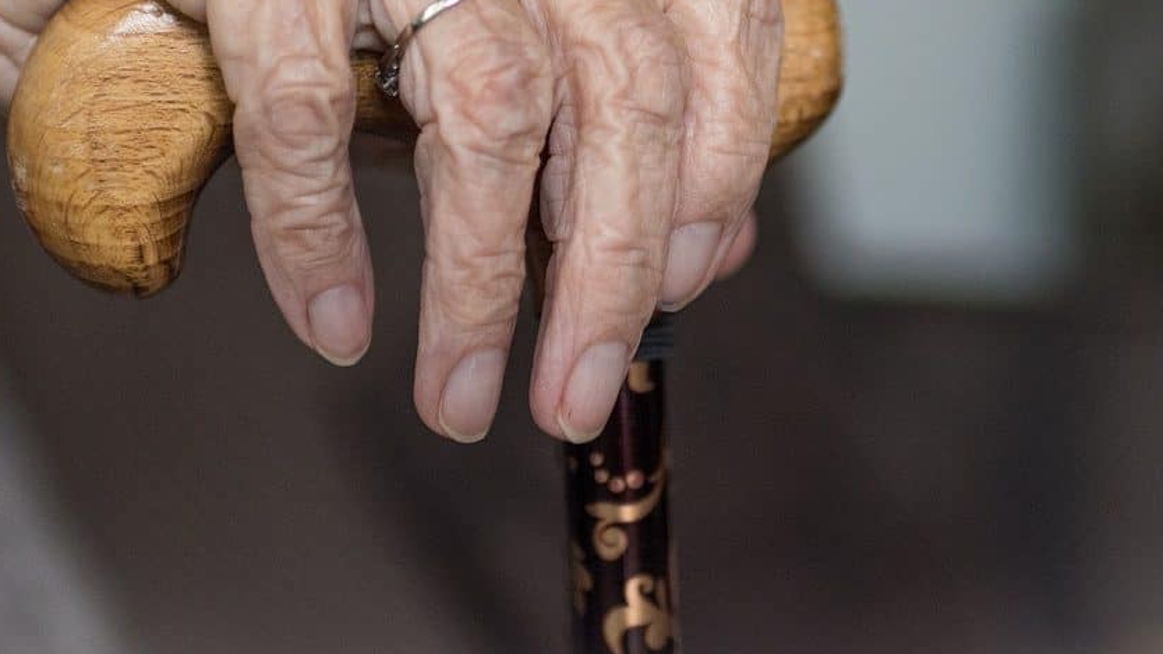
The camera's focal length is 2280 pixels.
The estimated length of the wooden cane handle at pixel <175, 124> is 111 mm.
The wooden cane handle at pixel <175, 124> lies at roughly 305 mm from the camera.
